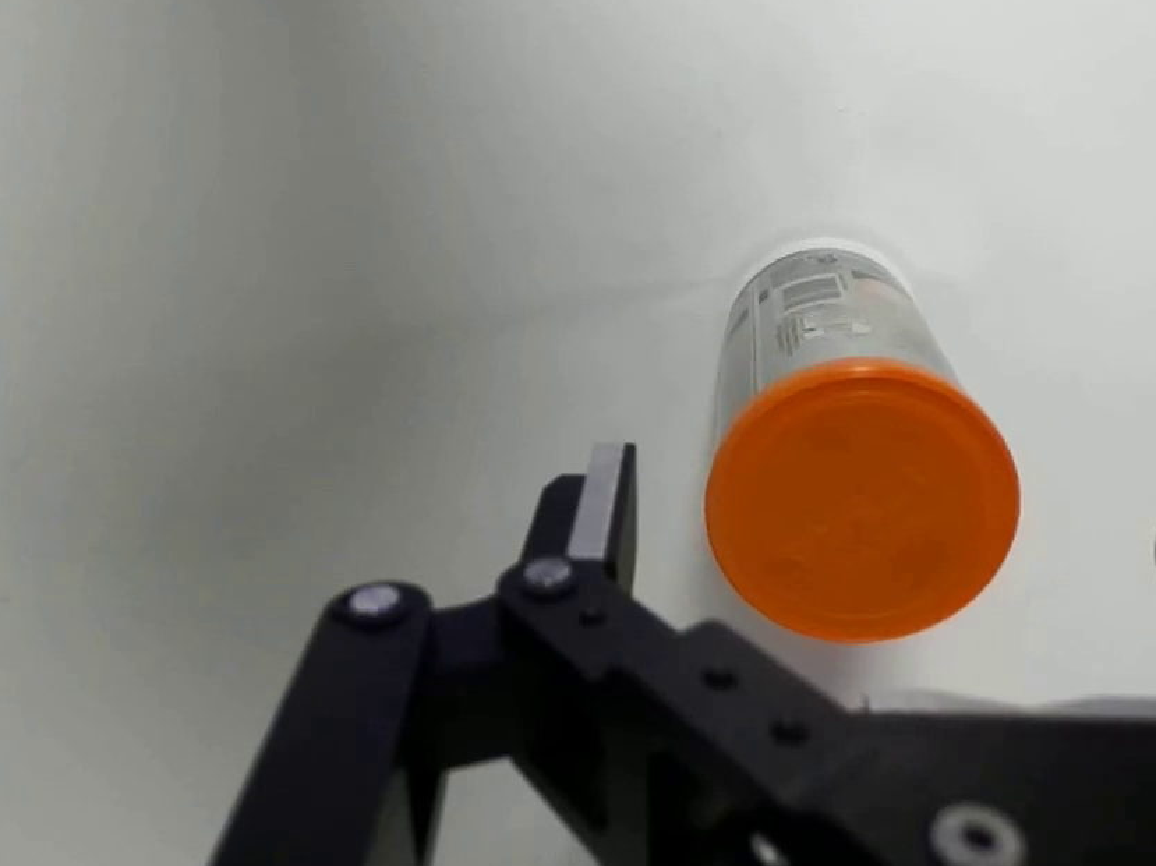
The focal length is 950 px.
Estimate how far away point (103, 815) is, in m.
0.48
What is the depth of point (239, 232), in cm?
36.0
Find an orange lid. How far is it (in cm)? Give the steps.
Position in the image: (861, 497)
Endpoints: (706, 499), (1018, 499)
Size in pixels = 1018 - 706 = 312 px
Physical size ≈ 7.7 cm
Distance = focal length * physical size / size in pixels = 950 * 7.7 / 312 = 23.4 cm
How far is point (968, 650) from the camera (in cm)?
40.1
